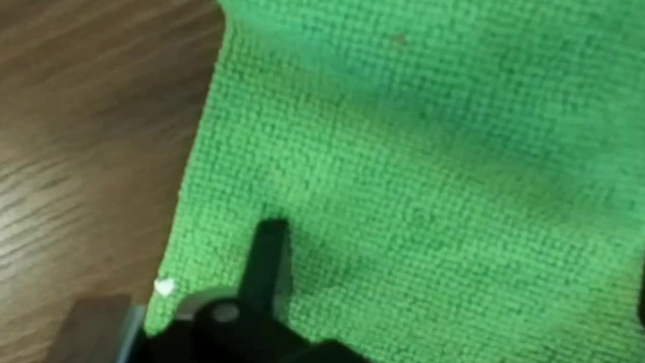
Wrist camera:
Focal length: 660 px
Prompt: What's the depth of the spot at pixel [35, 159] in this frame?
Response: Its depth is about 16.8 centimetres.

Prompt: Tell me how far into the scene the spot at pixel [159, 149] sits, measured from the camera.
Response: It's 16.2 centimetres away.

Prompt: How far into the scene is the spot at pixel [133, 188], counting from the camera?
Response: Depth: 16.7 centimetres.

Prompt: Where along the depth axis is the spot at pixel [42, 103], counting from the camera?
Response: The spot at pixel [42, 103] sits about 16.2 centimetres away.

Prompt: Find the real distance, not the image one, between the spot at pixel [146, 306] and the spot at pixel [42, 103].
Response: Just about 5.8 centimetres.

